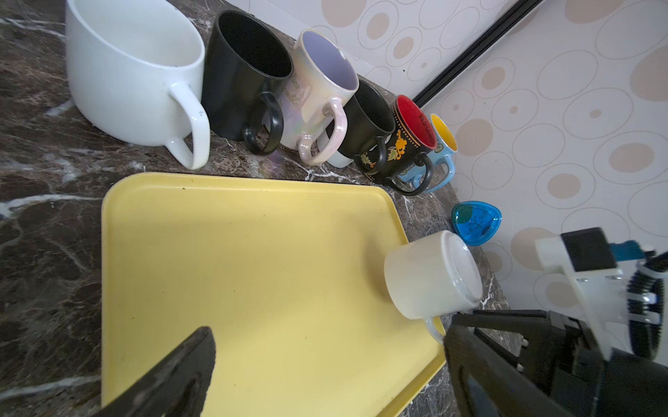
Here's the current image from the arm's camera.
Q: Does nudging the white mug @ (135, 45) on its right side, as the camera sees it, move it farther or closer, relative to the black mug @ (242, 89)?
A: farther
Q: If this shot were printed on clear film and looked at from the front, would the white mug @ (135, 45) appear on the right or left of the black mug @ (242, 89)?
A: left
